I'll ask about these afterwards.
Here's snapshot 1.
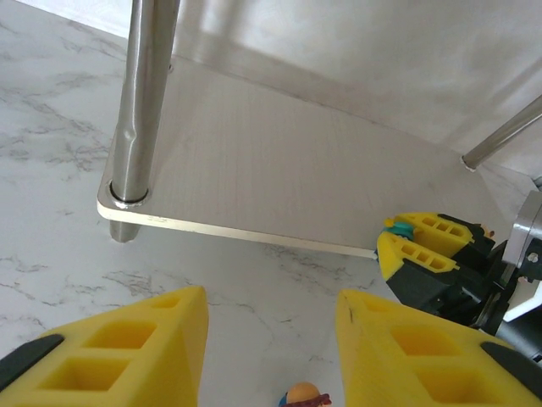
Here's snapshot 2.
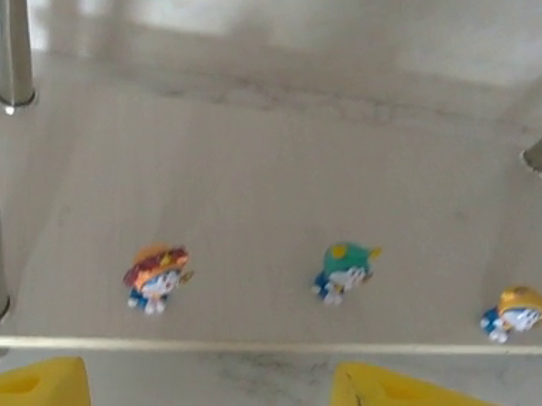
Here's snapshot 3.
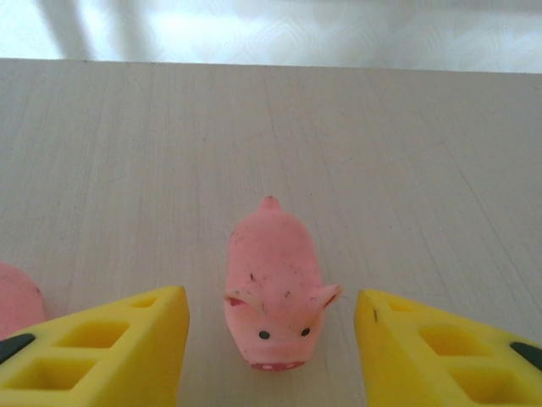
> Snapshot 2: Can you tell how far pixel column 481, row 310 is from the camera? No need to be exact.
Along the camera's viewing axis, pixel column 481, row 310 is 420 millimeters out.
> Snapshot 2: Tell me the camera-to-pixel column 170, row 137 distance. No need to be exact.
The distance between the lens and pixel column 170, row 137 is 408 millimeters.
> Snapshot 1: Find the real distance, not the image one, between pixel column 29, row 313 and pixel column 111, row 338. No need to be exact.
Pixel column 29, row 313 and pixel column 111, row 338 sit about 223 millimeters from each other.
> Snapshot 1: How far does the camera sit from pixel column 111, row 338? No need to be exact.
Pixel column 111, row 338 lies at roughly 70 millimeters from the camera.
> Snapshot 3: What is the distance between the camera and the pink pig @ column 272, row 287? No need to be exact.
The pink pig @ column 272, row 287 appears at a camera distance of 88 millimeters.
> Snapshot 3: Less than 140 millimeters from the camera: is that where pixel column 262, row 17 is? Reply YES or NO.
NO
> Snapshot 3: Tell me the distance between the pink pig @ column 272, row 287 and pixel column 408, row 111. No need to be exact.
The vector from the pink pig @ column 272, row 287 to pixel column 408, row 111 has a length of 139 millimeters.
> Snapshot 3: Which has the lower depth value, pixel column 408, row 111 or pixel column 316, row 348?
Pixel column 408, row 111 and pixel column 316, row 348 differ in depth, and the closer of them is pixel column 316, row 348.
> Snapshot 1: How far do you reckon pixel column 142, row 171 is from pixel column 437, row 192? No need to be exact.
The real-world distance between pixel column 142, row 171 and pixel column 437, row 192 is approximately 367 millimeters.
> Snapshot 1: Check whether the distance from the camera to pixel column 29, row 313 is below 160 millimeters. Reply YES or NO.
NO
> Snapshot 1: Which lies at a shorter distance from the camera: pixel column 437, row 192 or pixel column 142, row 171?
Looking at pixel column 437, row 192 and pixel column 142, row 171, what sits nearer the lens is pixel column 142, row 171.
